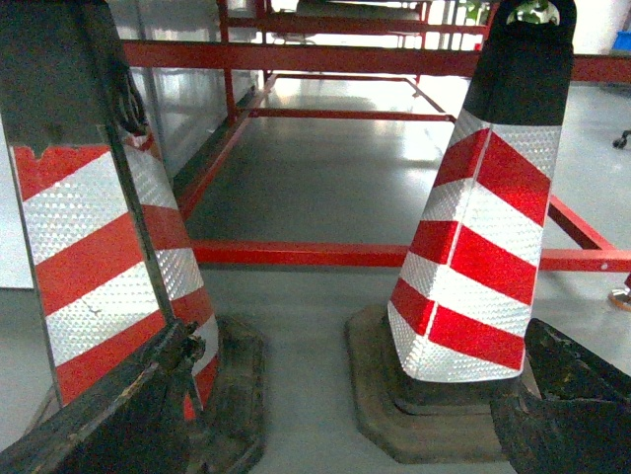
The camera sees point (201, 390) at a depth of 23.5 inches.
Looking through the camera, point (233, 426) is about 24.7 inches away.
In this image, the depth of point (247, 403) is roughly 26.1 inches.
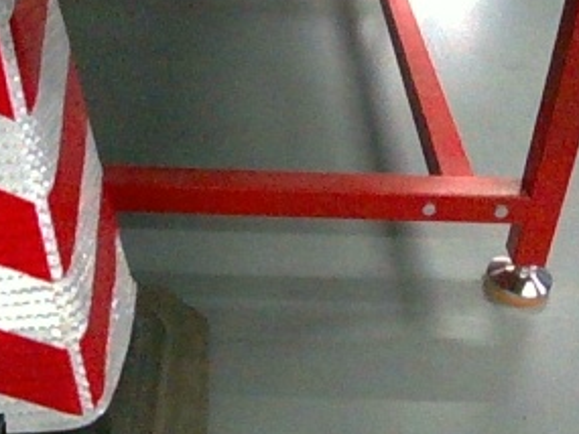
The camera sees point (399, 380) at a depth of 34.8 inches.
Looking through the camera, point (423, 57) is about 47.8 inches away.
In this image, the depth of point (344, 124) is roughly 52.4 inches.
